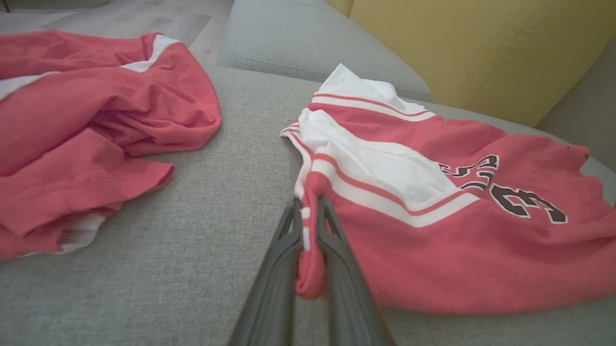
Tell me if pixel column 156, row 87 is farther away than the mustard-yellow back cushion at column 471, row 53.
[A] No
[B] Yes
[A]
Report the point-to-point distance between the mustard-yellow back cushion at column 471, row 53 and pixel column 157, row 37.
[A] 114.7 cm
[B] 67.2 cm
[C] 39.4 cm
[B]
what is distance of pixel column 178, row 303 to the camera
[A] 20.0 cm
[B] 10.7 cm
[B]
Of pixel column 75, row 57 and pixel column 157, row 37, which is a longer way from the camera?
[A] pixel column 75, row 57
[B] pixel column 157, row 37
[B]
Give the 3D distance separating pixel column 75, row 57 and pixel column 178, row 303.
[A] 14.5 cm
[B] 21.9 cm
[B]
Taking 7 cm as the threshold, is pixel column 254, row 154 beyond it from the camera?
[A] Yes
[B] No
[A]
I need to know if pixel column 215, row 316 is closer than 20 cm to the camera.
[A] Yes
[B] No
[A]
From this vantage point, how far off is pixel column 80, row 126?
[A] 11.9 cm
[B] 22.9 cm
[A]
